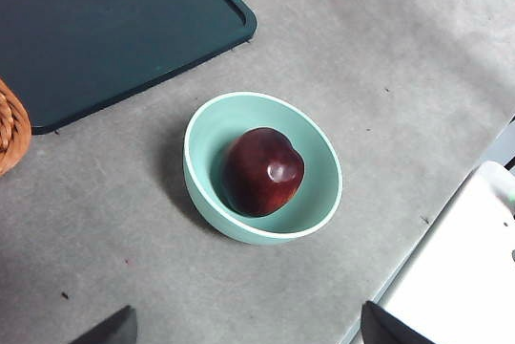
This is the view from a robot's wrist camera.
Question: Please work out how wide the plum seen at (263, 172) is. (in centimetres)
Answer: 5.8 cm

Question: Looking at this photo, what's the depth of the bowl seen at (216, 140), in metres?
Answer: 0.351 m

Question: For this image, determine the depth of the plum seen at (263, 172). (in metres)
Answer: 0.307 m

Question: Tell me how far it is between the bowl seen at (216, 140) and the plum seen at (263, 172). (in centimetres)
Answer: 6.5 cm

